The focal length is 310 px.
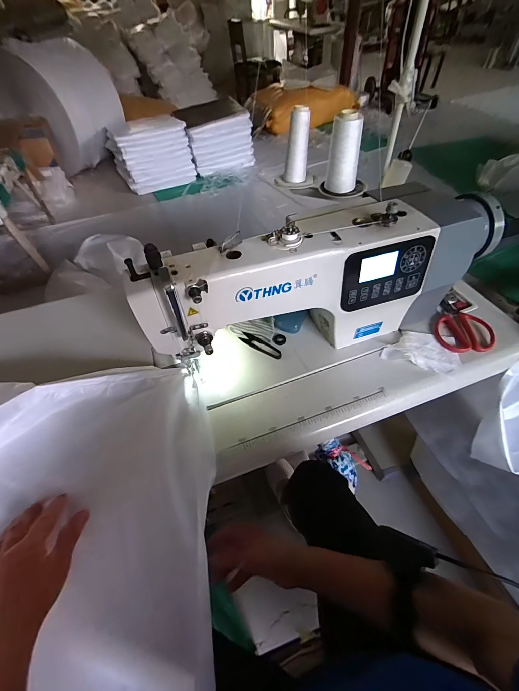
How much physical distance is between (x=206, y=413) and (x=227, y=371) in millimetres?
109

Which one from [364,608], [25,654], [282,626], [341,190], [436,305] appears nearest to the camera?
[25,654]

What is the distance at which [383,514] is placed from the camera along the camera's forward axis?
44.09 inches

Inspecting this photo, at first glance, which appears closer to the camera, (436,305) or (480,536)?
(436,305)

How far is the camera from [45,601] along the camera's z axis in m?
0.333

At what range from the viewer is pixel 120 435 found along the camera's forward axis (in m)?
0.495

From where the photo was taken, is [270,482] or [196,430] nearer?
[196,430]

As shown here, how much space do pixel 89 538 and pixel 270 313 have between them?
1.293 feet

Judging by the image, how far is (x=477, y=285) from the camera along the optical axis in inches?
75.47

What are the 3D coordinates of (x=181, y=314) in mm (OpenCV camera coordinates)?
(-107, -43, 429)

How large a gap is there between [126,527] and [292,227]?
0.473m

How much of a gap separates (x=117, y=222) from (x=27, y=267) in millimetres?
737

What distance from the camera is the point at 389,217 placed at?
18.24 inches

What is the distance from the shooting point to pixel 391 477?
1.120m

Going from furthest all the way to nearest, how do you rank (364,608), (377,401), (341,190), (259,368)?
1. (341,190)
2. (259,368)
3. (377,401)
4. (364,608)

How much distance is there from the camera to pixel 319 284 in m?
0.471

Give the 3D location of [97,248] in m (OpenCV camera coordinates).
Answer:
(-0.989, -0.594, 1.902)

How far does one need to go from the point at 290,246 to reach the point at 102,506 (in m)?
0.451

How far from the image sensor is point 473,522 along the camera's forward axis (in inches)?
33.18

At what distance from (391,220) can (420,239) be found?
0.185ft

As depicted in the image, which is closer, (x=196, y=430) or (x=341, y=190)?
(x=196, y=430)

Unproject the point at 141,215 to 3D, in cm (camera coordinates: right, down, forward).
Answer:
(-95.8, -105.1, 252.1)

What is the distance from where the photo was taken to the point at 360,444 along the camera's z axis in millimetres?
1195
